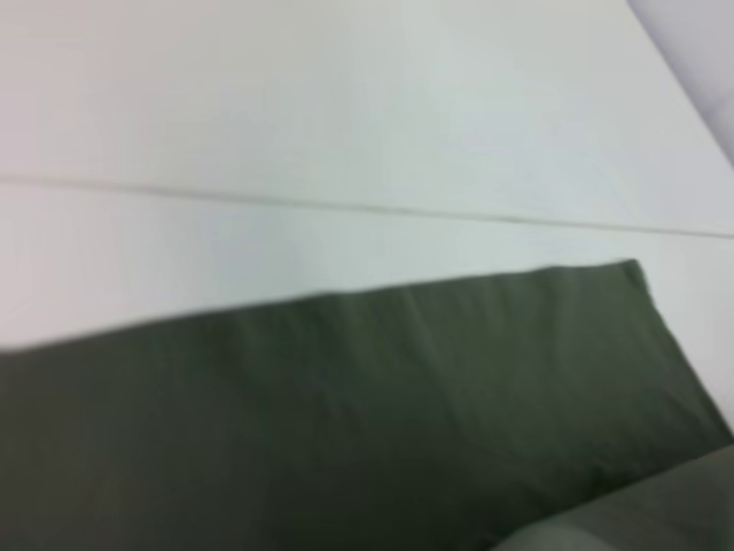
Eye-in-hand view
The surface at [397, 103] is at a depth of 21.2 inches.
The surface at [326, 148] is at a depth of 18.4 inches.
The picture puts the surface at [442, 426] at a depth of 15.3 inches.
